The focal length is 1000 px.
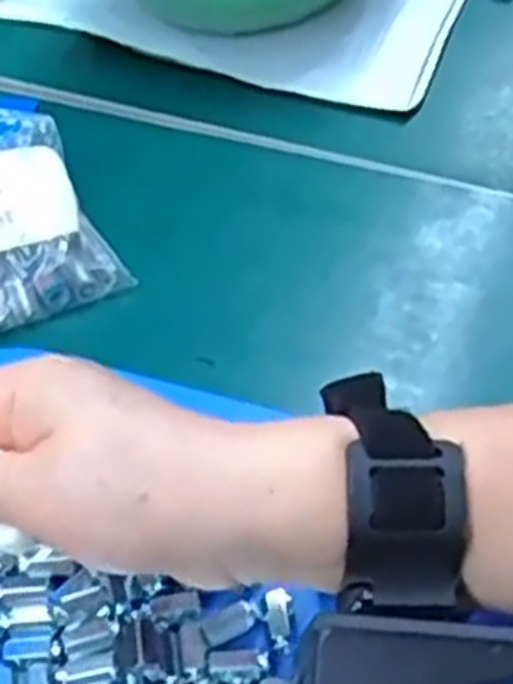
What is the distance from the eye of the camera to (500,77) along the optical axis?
560 mm

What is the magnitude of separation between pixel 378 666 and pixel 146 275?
0.822 feet

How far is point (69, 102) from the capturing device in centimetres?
56.0

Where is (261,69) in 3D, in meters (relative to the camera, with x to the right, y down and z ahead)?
(0.003, -0.152, 0.562)

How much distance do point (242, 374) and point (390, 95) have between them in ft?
0.627

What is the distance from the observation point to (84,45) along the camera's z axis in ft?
1.973

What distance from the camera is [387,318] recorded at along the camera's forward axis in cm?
46.4

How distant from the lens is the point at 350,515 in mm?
290

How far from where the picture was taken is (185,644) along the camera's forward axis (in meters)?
0.367

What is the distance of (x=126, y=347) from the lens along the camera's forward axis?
1.552 feet

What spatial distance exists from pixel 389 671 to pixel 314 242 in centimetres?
25.0

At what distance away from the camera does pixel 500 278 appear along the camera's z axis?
463 mm

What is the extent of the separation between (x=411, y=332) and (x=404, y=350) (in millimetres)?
11

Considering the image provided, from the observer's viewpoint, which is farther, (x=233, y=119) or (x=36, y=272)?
(x=233, y=119)

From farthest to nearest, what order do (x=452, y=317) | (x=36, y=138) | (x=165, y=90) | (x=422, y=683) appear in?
(x=165, y=90), (x=36, y=138), (x=452, y=317), (x=422, y=683)

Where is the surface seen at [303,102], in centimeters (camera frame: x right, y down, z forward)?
(2.6, -13.1, 54.9)

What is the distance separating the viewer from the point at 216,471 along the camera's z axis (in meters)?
0.291

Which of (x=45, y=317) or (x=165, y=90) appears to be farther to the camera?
(x=165, y=90)

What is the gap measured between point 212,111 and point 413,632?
0.346 metres

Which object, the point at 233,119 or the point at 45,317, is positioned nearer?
the point at 45,317

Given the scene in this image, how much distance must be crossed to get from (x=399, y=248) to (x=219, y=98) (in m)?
0.147

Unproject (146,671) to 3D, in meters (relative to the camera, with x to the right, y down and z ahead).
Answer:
(-0.039, 0.118, 0.361)

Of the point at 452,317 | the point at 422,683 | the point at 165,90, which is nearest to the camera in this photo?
the point at 422,683
